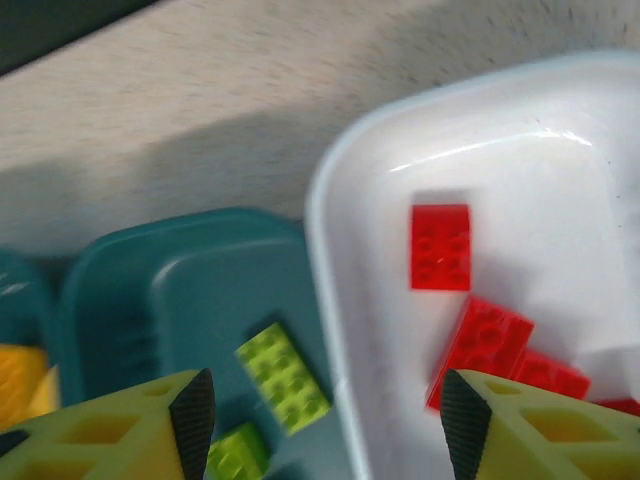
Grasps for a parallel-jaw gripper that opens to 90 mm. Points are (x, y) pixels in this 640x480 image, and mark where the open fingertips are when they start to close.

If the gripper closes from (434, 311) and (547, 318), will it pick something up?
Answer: Yes

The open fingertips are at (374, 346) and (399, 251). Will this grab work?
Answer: No

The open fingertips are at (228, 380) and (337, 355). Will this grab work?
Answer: No

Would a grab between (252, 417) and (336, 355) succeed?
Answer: No

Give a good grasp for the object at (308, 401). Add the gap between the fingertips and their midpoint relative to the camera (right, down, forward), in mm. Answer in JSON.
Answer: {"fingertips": [[260, 396], [310, 352]], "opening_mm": 47, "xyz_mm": [-23, 84, 252]}

